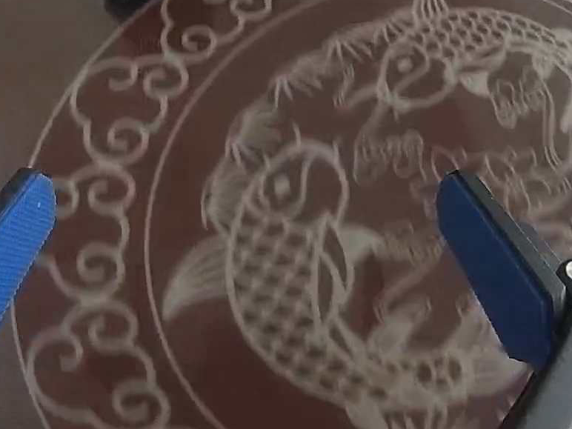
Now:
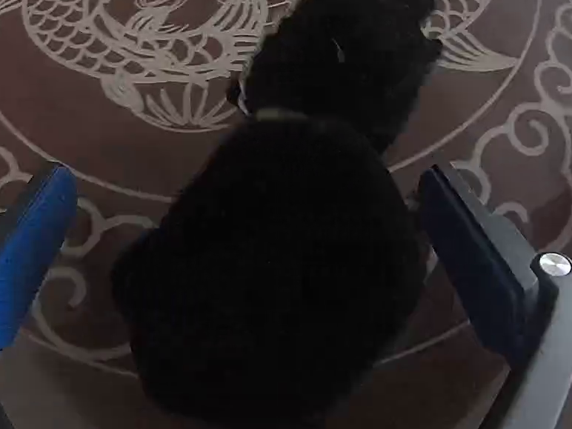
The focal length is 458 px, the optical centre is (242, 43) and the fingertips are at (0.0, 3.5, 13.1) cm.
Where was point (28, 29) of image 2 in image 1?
[244, 329]
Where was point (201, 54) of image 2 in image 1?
[443, 379]
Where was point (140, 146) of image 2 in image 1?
out of view
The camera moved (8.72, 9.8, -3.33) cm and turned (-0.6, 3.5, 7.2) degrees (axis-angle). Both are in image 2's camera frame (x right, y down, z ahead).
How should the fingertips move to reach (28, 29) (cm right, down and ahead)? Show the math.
In image 1: (244, 329)
Lens distortion: too large to triangulate
Estimated depth ≈ 16.3 cm
Right of the camera ≈ -8.3 cm
Down from the camera ≈ -0.5 cm
Offset = (right, down, depth) - fingertips = (-8.3, -0.5, 16.3) - (0.0, 3.5, 13.1) = (-8.3, -4.0, 3.2) cm
Would closing now pinch that exact spot? no
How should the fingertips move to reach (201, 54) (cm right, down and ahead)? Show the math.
In image 1: (443, 379)
Lens distortion: too large to triangulate
Estimated depth ≈ 15.0 cm
Right of the camera = (x - centre x) * depth / focal length = (201 - 242) * 15.0 / 458 = -1.3 cm
Down from the camera = (y - centre y) * depth / focal length = (54 - 43) * 15.0 / 458 = 0.4 cm
Offset = (right, down, depth) - fingertips = (-1.3, 0.4, 15.0) - (0.0, 3.5, 13.1) = (-1.3, -3.1, 1.9) cm
Would closing now pinch that exact spot? no
